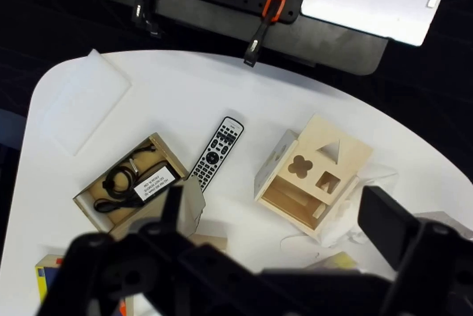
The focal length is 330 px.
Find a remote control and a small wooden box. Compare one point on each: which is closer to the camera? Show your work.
Remote control: pixel (223, 140), depth: about 72.8 cm
Small wooden box: pixel (306, 179), depth: about 62.1 cm
Depths: 62.1 < 72.8
Closer to the camera: small wooden box
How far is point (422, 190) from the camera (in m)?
0.727
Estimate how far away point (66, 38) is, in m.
1.578
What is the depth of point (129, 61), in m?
0.739
